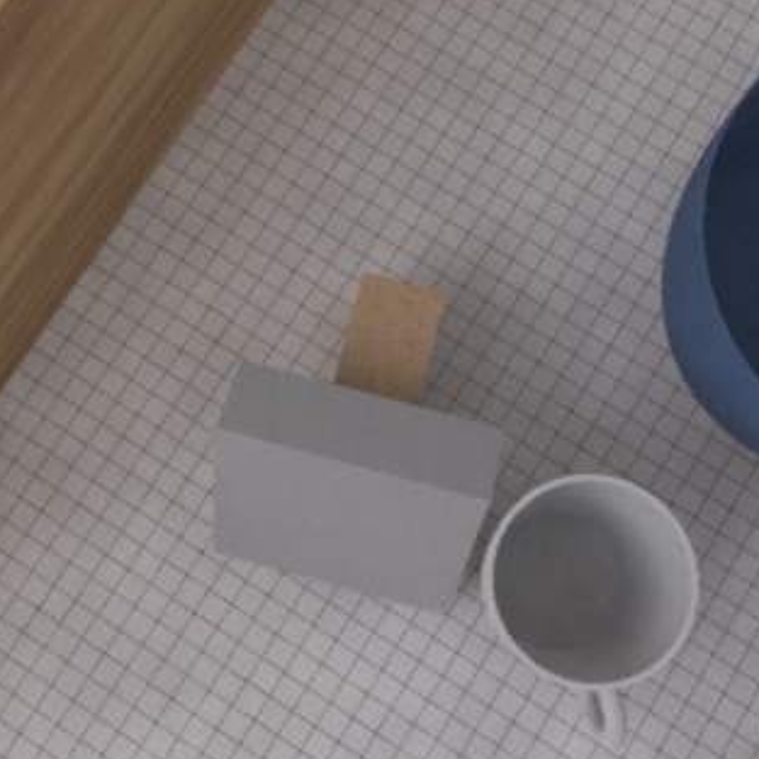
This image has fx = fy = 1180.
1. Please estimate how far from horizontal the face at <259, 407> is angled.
around 26°
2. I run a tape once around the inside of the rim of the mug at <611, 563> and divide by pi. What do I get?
around 8.6 cm
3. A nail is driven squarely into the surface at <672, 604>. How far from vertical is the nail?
around 87°
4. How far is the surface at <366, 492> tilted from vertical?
around 26°
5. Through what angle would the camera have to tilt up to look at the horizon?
around 81°
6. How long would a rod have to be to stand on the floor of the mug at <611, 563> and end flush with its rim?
around 10.6 cm
